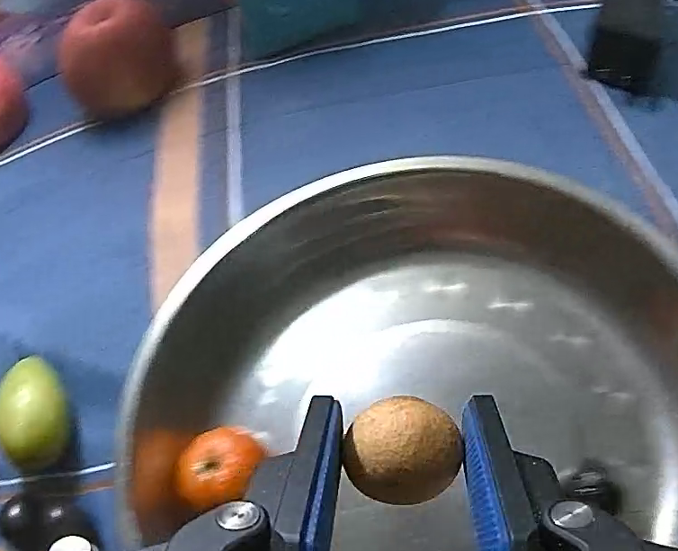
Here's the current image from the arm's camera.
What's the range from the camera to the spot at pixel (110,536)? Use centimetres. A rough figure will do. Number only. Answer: 20
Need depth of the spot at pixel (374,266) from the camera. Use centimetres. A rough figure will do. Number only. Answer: 24
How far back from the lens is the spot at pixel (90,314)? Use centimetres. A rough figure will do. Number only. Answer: 25
